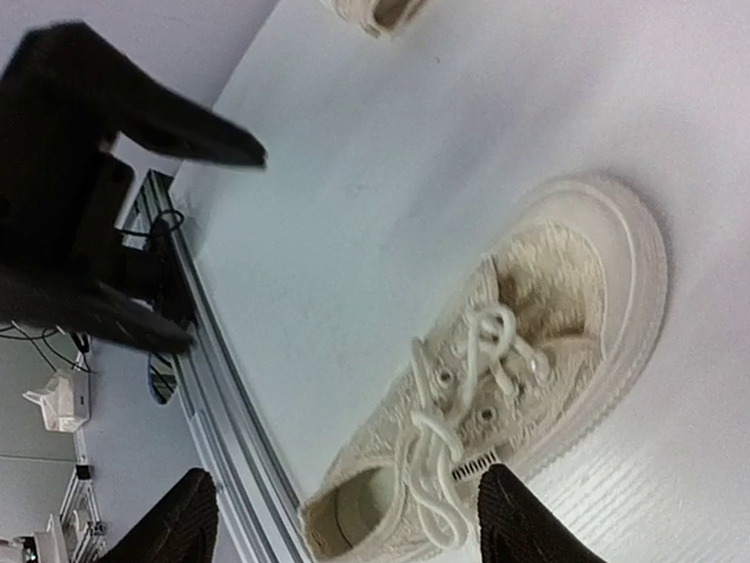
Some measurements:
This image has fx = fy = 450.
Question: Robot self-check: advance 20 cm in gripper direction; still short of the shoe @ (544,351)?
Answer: No.

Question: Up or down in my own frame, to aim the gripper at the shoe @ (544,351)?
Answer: Down.

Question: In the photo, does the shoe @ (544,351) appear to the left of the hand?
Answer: No.

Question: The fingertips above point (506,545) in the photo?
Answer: Yes.

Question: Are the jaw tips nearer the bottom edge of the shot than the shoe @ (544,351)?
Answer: Yes.

